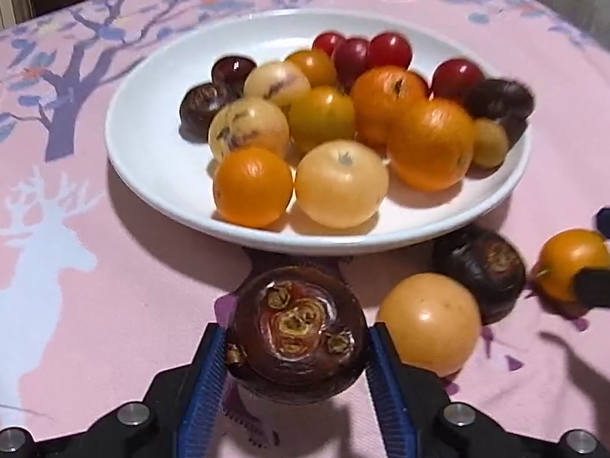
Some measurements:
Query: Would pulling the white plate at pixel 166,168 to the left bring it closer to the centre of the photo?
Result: no
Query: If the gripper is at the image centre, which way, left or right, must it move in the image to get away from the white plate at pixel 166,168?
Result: right
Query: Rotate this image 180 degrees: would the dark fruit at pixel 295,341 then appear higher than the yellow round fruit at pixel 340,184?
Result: yes
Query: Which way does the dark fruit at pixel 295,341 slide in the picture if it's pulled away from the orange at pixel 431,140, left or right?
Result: left
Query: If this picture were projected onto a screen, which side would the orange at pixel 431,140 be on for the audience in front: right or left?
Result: right
